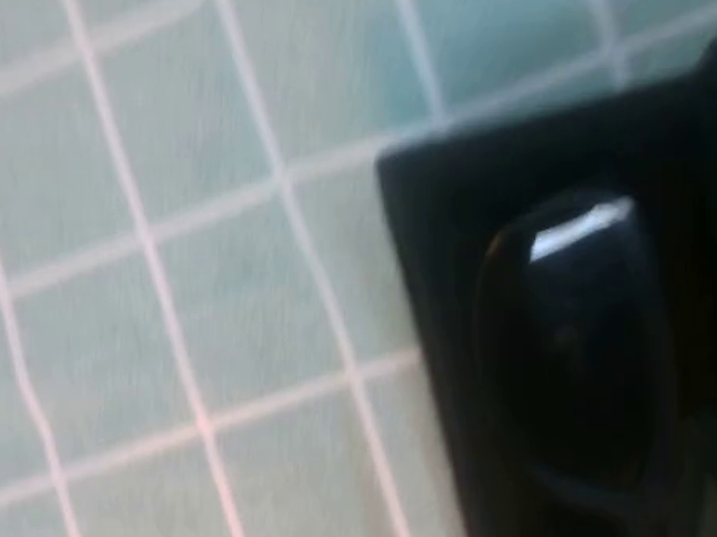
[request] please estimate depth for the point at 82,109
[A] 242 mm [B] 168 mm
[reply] [A]
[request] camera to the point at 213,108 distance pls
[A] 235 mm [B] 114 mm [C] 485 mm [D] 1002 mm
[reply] [A]
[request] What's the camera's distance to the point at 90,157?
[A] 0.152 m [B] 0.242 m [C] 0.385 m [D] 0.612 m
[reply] [B]
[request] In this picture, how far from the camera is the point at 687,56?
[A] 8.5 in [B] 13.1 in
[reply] [A]
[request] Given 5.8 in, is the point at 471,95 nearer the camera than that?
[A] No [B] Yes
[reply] [A]
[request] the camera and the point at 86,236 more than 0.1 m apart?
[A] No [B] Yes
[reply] [B]
